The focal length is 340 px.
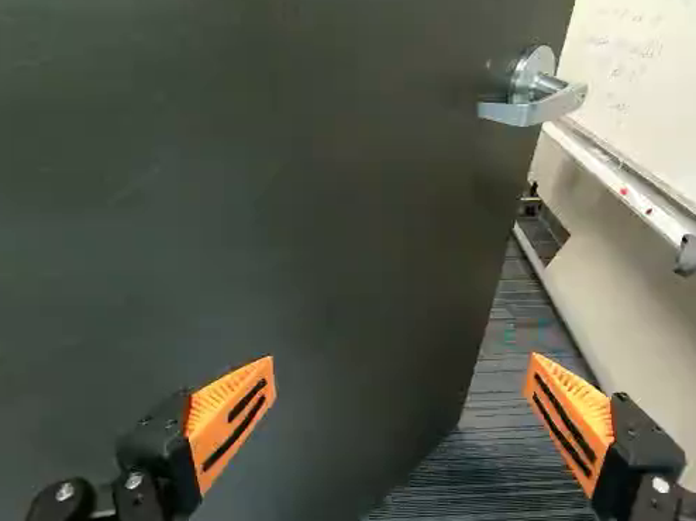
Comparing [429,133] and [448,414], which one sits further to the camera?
[448,414]

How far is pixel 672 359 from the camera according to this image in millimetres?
805

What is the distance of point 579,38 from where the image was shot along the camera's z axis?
3.672 ft

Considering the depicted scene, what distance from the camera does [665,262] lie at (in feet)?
2.818

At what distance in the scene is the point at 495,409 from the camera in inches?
40.80

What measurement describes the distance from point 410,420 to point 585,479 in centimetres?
67.5

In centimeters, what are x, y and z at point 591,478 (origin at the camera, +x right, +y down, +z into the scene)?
(8.9, 8.0, 10.5)

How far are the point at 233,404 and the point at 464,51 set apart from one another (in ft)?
1.218

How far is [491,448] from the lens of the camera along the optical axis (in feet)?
3.086

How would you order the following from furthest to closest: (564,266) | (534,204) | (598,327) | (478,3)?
(534,204)
(564,266)
(598,327)
(478,3)

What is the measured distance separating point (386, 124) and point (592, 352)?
4.080 ft

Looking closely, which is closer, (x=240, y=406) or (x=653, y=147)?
(x=240, y=406)

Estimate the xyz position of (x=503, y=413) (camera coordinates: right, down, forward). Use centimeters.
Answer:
(51.9, 51.0, 102.1)

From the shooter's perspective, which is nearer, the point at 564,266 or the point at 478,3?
the point at 478,3

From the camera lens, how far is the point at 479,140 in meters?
0.418

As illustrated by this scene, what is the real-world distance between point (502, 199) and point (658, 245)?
0.787 meters

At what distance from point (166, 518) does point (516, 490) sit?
108.4cm

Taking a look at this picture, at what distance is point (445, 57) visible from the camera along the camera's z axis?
329 mm

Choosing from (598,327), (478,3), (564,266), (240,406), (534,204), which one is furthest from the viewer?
(534,204)

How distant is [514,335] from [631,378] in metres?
0.412

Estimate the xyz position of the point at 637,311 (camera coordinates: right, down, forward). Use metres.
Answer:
(0.931, 0.161, 0.947)

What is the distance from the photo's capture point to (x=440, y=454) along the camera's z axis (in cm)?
95.1

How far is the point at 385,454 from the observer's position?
729 millimetres
